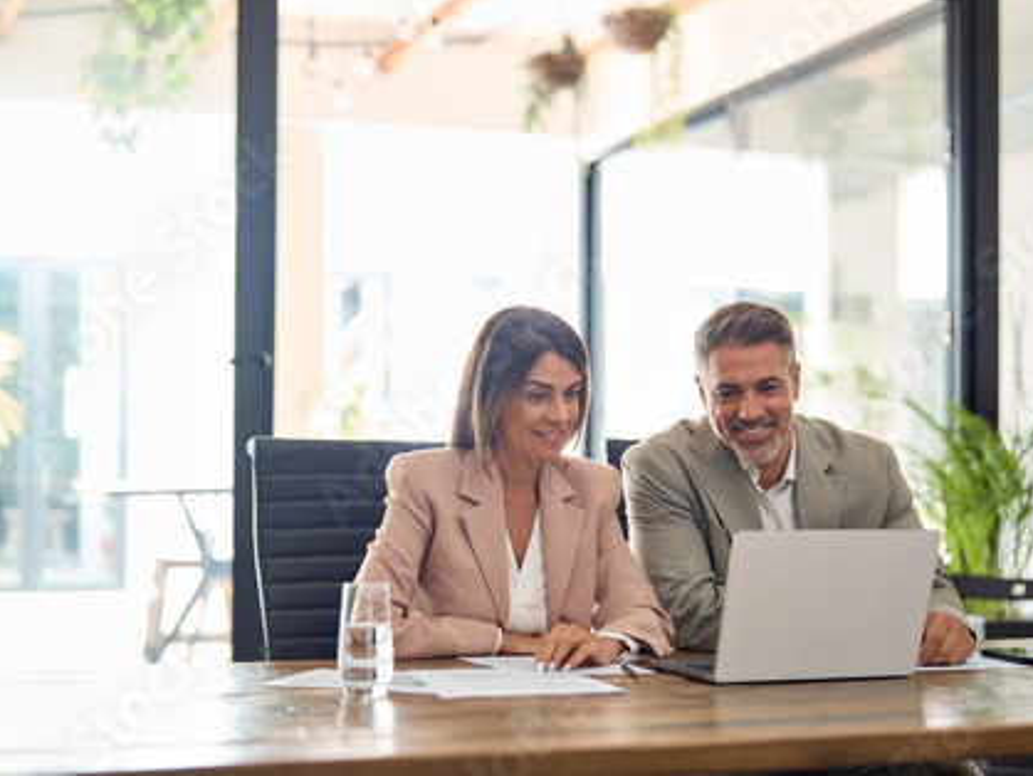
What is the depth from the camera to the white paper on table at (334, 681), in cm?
181.5
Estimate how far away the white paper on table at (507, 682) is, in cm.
179.2
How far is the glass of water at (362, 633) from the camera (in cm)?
166.6
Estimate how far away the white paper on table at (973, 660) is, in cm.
207.0
